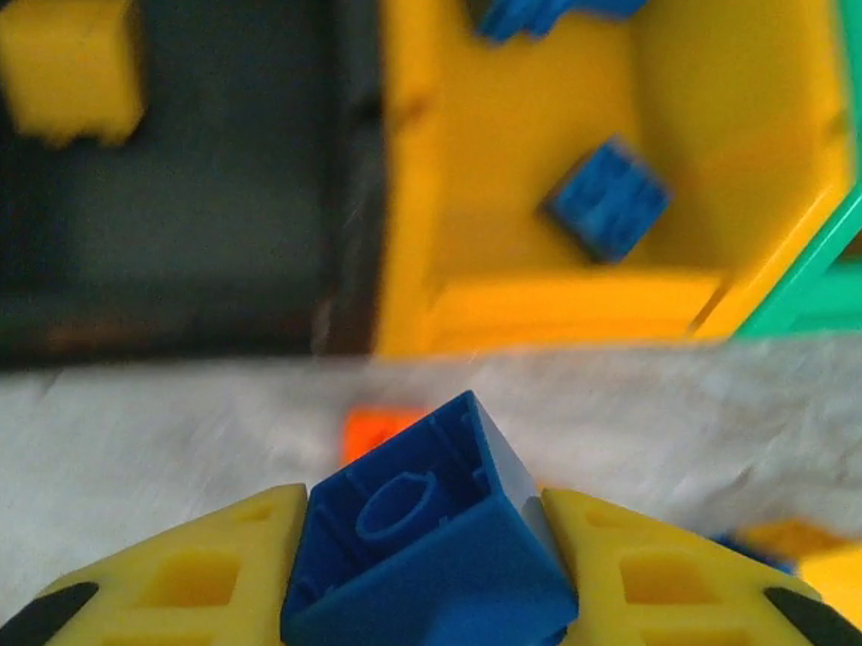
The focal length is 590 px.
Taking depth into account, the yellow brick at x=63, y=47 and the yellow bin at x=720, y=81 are 192 mm apart.
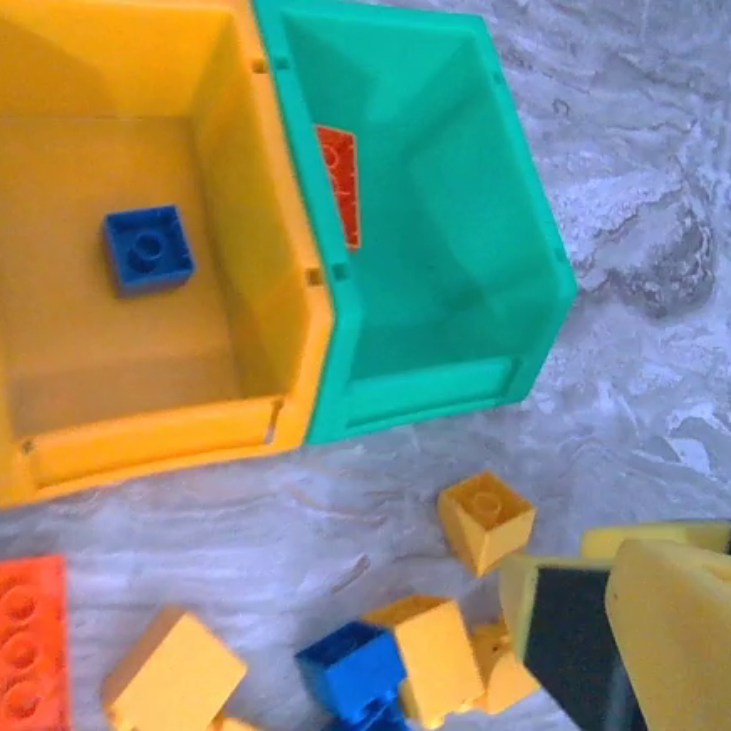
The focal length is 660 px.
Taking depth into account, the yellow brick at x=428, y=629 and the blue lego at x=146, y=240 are 199 mm apart.
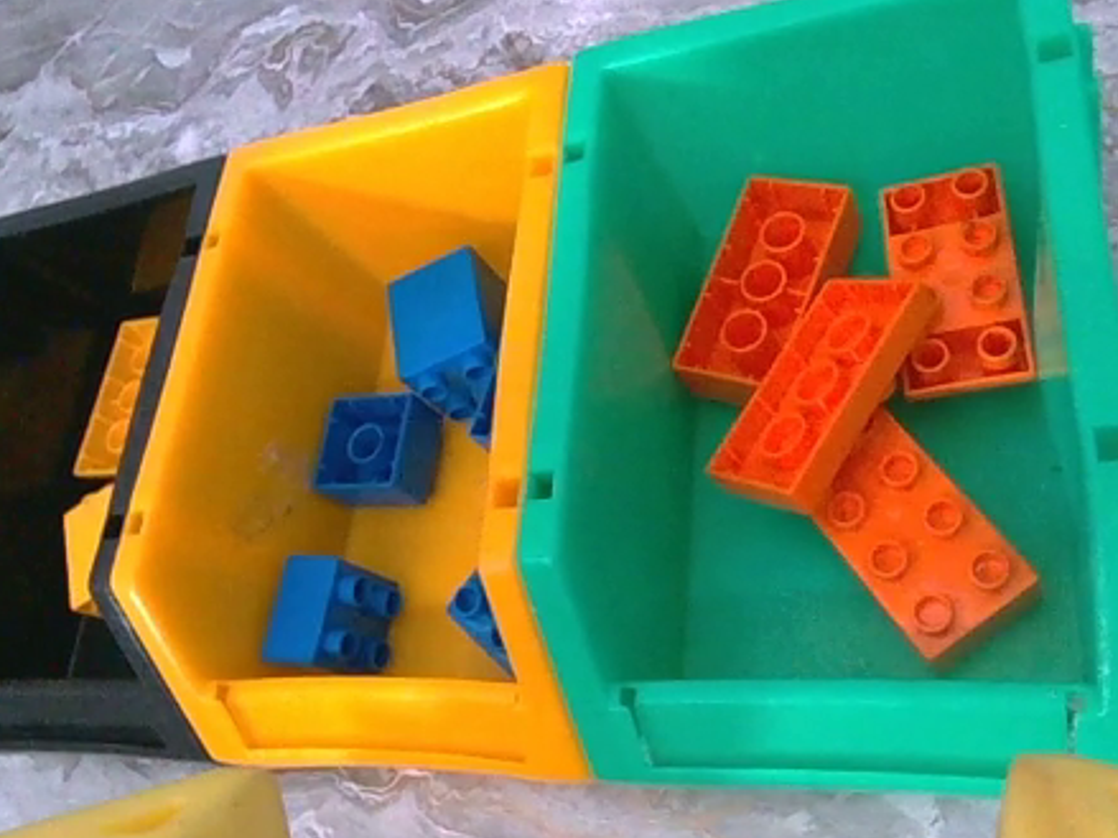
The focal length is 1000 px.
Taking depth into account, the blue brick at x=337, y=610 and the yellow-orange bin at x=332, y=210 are 126 mm apart.
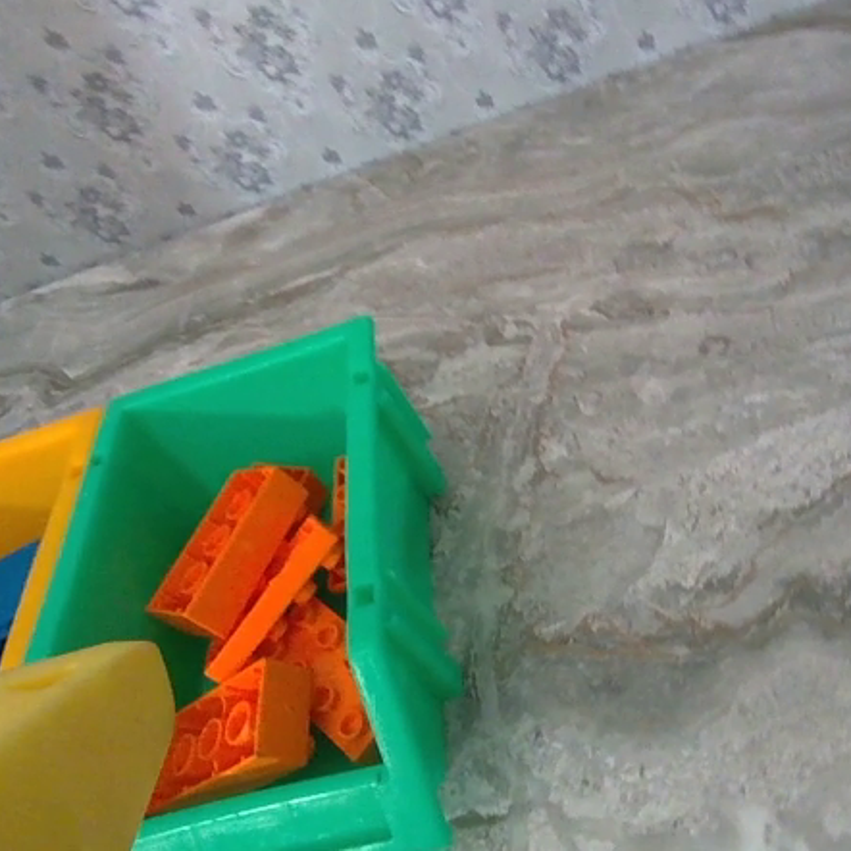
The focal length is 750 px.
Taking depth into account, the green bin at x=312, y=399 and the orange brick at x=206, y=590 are 84 mm apart.
